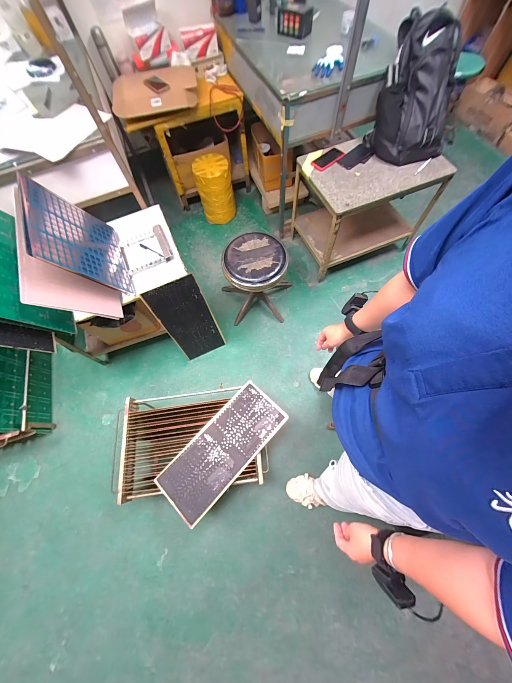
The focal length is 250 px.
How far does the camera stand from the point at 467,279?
209mm

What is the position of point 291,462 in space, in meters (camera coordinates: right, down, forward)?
(0.163, 0.558, 1.159)

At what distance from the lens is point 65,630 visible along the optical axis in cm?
97.3

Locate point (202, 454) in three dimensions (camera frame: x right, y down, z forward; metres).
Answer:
(-0.213, 0.447, 0.994)

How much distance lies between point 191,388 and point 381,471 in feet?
3.668

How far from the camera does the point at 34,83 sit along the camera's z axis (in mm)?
1030

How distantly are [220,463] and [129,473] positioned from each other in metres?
0.362

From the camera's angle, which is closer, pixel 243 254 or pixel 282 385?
pixel 243 254

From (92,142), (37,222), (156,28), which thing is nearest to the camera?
(37,222)

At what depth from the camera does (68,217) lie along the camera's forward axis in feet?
2.894

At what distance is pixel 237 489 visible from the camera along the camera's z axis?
1.113 metres

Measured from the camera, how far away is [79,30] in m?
1.311

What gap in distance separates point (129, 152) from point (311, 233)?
1.356m

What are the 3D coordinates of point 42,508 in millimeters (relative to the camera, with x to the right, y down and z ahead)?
(-963, 754, 1132)

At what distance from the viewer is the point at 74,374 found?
1370 mm

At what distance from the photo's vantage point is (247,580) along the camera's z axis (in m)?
1.001

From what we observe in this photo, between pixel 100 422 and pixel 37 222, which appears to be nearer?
pixel 37 222

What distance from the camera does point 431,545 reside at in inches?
13.85

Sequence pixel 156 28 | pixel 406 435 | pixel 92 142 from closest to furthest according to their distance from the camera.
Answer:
pixel 406 435
pixel 92 142
pixel 156 28

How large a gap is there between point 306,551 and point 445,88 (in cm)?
198.0

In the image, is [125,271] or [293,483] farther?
[293,483]

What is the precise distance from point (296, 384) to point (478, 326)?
1129 mm

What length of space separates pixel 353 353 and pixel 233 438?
2.372 ft
